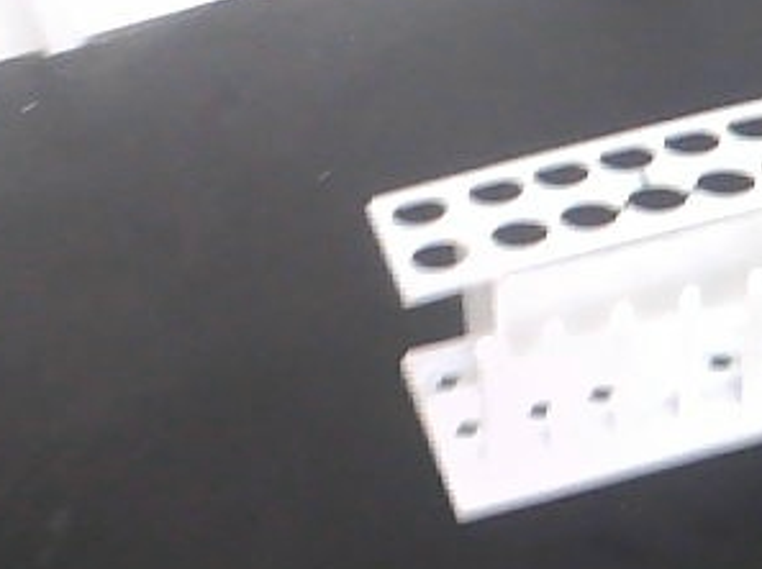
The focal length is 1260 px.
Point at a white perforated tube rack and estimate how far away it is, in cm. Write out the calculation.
Pixel: (676, 306)
Opposite edges: (643, 130), (727, 450)
Size in pixels = √((727 − 643)² + (450 − 130)²) = 331 px
Physical size ≈ 13.8 cm
Distance = focal length × physical size ÷ size in pixels = 1260 × 13.8 ÷ 331 = 52.5 cm
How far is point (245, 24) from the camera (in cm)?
89.3
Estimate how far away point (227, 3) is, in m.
0.924
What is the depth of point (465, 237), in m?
0.494
